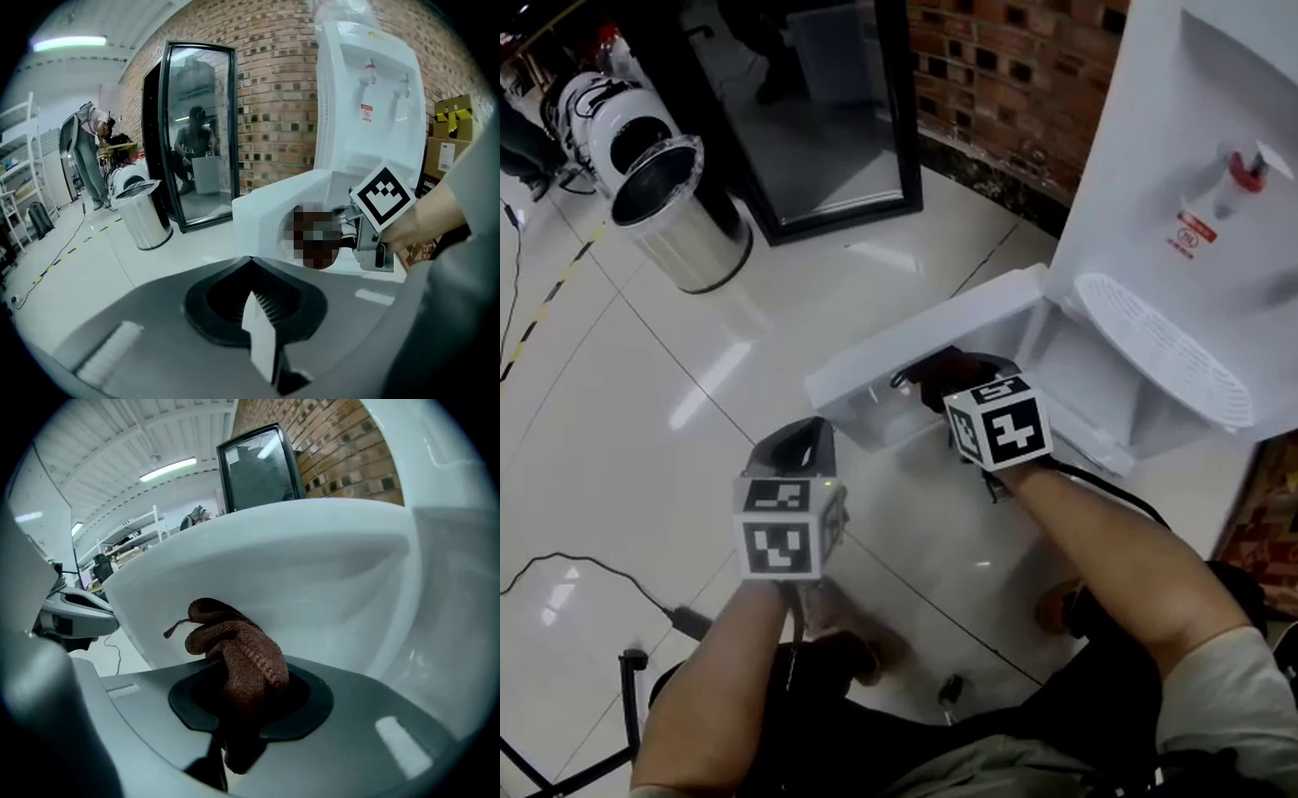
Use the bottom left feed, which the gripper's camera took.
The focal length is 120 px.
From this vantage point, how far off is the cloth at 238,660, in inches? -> 3 inches
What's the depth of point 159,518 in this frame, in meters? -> 2.28 meters
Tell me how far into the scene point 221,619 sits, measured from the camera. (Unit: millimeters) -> 104 millimeters
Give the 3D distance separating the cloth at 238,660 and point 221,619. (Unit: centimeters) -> 4 centimeters
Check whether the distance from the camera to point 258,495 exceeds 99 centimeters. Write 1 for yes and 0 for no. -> 0
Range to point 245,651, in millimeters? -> 74 millimeters
